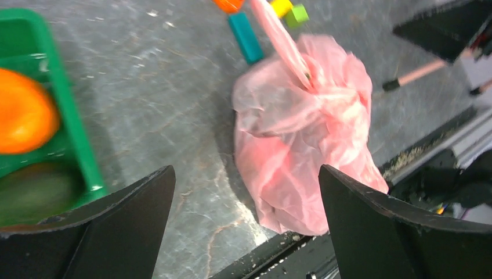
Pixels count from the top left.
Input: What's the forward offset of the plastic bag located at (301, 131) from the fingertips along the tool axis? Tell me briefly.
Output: About 12.0 cm, forward only.
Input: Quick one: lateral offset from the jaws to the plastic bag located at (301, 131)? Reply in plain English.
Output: Roughly 6.4 cm to the right for the plastic bag located at (301, 131).
